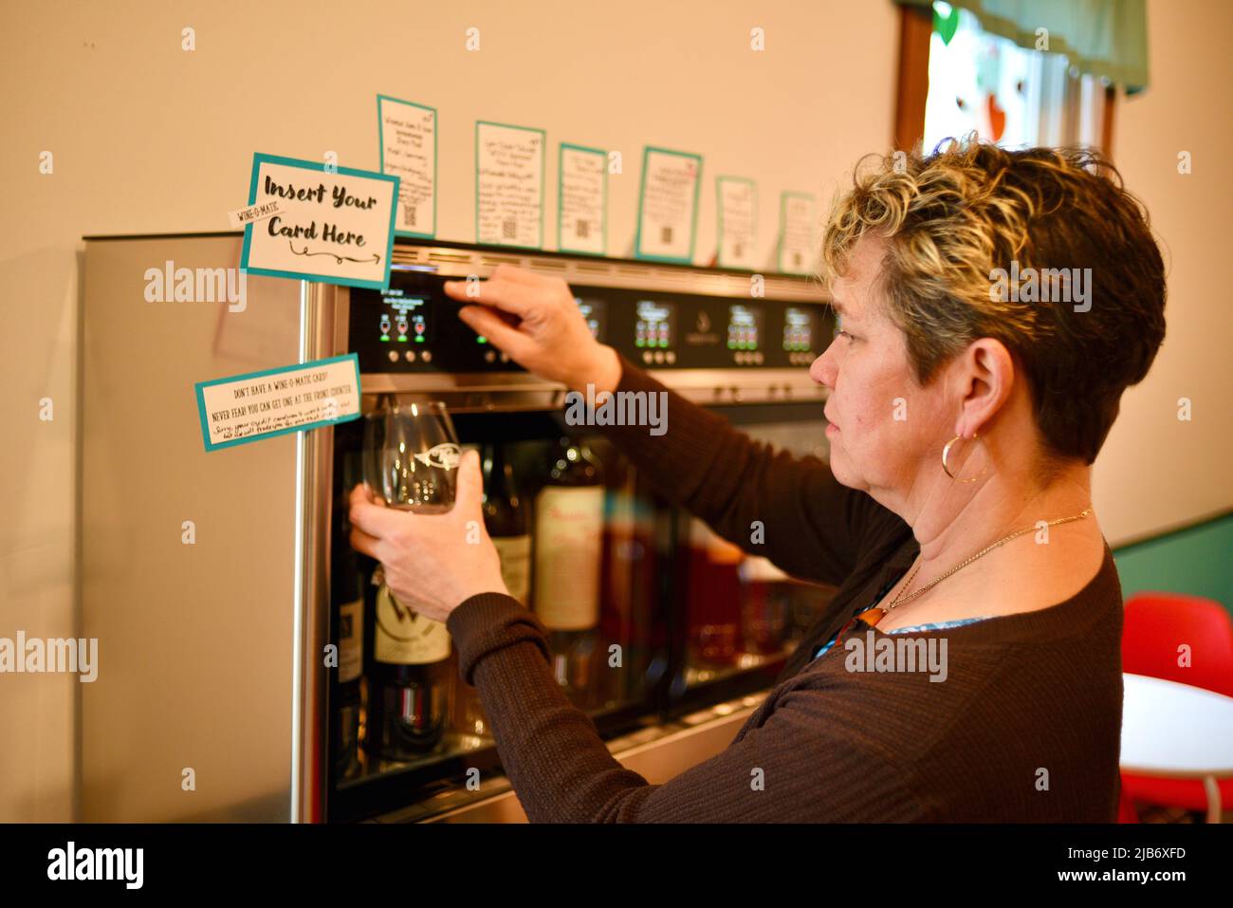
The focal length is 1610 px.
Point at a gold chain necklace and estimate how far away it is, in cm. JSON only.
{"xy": [956, 569], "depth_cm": 120.3}
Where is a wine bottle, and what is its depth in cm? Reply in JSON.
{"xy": [512, 563], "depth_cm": 150.9}
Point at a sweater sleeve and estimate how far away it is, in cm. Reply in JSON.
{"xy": [616, 793], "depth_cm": 117.0}
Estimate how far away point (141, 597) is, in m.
1.362
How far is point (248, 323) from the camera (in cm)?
125.6
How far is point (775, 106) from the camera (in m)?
2.092
